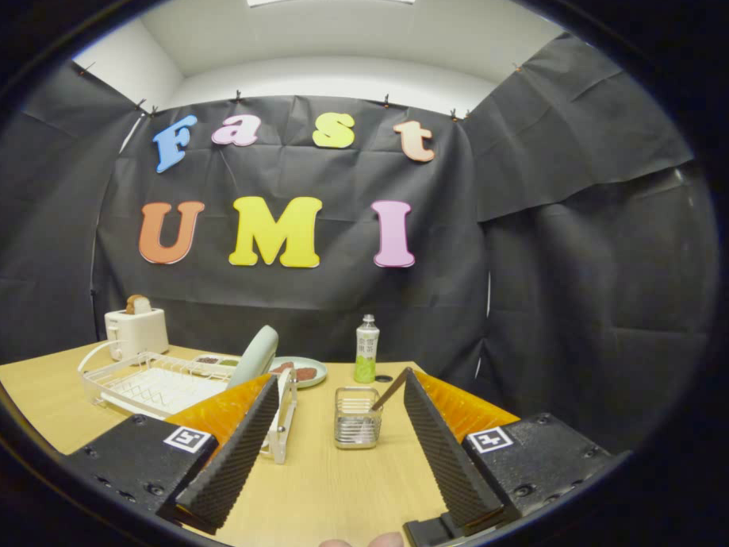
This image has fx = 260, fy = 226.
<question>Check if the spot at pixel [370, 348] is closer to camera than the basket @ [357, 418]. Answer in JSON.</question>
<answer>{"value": false}</answer>
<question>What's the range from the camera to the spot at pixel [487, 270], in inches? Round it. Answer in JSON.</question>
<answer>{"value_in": 41}</answer>
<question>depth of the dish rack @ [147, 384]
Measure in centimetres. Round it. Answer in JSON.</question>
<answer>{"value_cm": 37}</answer>
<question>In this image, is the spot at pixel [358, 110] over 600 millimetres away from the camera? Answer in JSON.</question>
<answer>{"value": true}</answer>
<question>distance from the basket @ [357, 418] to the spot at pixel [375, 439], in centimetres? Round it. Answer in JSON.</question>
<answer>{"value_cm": 6}</answer>
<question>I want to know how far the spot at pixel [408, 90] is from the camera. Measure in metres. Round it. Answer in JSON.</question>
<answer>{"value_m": 1.11}</answer>
